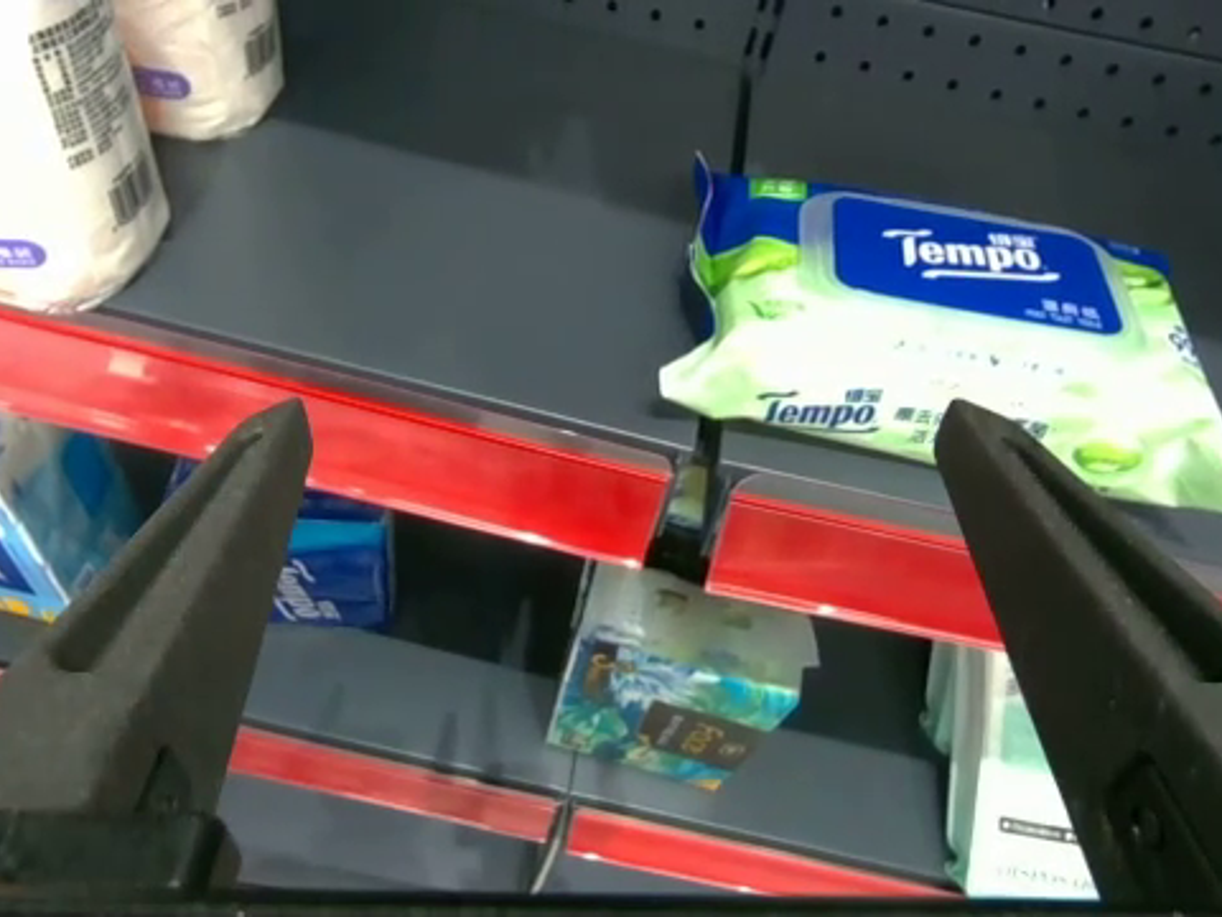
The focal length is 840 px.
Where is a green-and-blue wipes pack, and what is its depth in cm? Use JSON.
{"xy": [940, 322], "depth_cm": 27.2}
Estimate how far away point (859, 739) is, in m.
0.689
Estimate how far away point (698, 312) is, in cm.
34.0
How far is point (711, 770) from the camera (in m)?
0.618
